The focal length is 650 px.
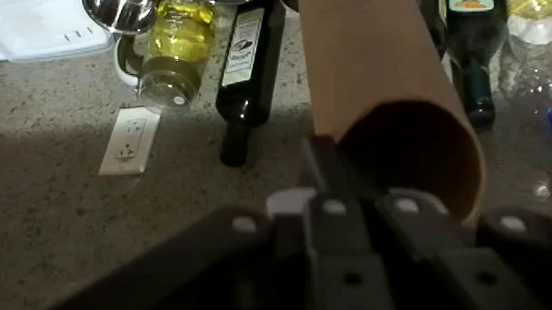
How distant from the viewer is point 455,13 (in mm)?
747

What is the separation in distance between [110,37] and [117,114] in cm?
15.0

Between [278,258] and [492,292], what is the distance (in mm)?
40

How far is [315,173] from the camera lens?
151 mm

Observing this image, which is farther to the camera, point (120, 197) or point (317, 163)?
point (120, 197)

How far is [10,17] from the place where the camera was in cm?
97.1

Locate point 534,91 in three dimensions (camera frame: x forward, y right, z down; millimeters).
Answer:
(745, 284, -72)

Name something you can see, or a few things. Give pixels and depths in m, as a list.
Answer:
- jug (176, 40): 0.858 m
- outlet (130, 142): 0.866 m

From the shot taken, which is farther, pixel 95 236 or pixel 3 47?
pixel 3 47

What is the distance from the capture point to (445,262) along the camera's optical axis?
4.18 inches

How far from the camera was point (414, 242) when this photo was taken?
11.8 cm

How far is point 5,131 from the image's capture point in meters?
0.948

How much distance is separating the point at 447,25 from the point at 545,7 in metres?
0.108

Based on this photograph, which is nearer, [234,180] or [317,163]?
[317,163]

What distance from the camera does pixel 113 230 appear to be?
0.787 m

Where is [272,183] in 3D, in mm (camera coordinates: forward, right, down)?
(765, -5, 33)

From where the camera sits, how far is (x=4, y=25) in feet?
3.240

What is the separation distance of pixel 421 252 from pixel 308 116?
69.9 centimetres
